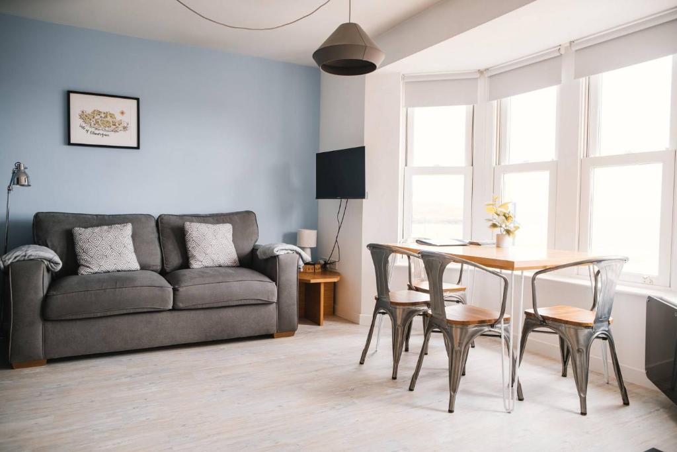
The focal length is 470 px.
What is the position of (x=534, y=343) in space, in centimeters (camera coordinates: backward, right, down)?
(-356, 149, 89)

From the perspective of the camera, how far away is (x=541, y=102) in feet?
12.4

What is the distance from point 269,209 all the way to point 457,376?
289 cm

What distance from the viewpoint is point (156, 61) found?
4.30 m

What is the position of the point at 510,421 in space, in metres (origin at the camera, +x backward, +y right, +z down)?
(-2.35, 0.87, 0.98)

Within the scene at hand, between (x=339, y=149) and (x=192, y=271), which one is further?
(x=339, y=149)

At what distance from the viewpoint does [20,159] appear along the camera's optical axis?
3824 mm

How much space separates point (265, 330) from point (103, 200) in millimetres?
1867

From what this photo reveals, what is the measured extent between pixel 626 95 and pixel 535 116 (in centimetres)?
71

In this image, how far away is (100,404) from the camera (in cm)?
250

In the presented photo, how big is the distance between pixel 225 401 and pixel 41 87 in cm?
311

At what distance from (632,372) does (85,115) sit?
4.57 metres

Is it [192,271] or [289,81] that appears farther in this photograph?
[289,81]

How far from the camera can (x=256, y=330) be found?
369 centimetres

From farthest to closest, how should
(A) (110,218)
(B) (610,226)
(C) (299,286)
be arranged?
(C) (299,286) > (A) (110,218) > (B) (610,226)

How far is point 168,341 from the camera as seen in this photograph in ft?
11.2

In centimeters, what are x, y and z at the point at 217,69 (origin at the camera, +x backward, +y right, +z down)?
(-457, -118, -153)

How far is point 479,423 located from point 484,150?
2529 millimetres

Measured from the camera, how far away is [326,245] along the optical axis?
4.94 meters

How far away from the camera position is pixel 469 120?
13.9 feet

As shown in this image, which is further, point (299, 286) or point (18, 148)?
point (299, 286)

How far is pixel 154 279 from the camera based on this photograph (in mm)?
3441

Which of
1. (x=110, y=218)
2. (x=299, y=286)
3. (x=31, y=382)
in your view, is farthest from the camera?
(x=299, y=286)
